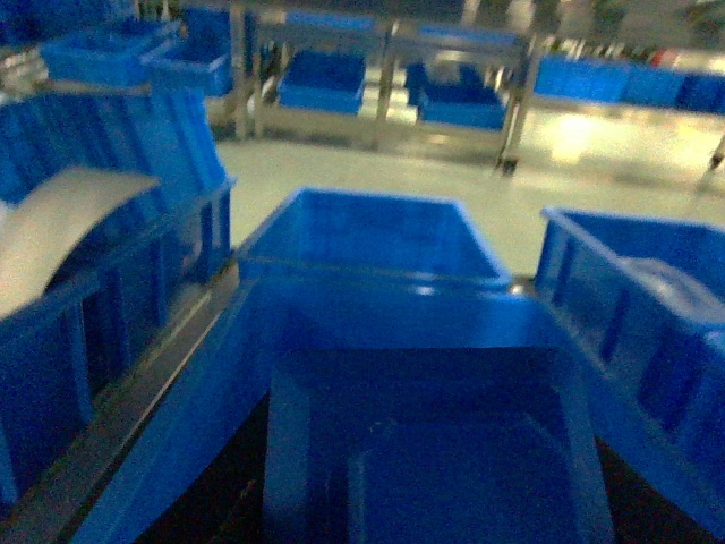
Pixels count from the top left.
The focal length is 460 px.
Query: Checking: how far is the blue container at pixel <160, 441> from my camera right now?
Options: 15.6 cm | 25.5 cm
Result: 25.5 cm
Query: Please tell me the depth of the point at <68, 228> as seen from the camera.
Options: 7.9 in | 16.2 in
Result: 16.2 in
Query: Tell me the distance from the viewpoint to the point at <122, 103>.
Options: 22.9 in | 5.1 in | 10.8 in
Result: 22.9 in
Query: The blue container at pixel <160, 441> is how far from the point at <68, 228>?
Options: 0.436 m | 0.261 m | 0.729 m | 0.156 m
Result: 0.261 m
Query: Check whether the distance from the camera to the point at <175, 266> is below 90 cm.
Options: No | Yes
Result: Yes
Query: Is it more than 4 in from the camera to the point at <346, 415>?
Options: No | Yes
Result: No
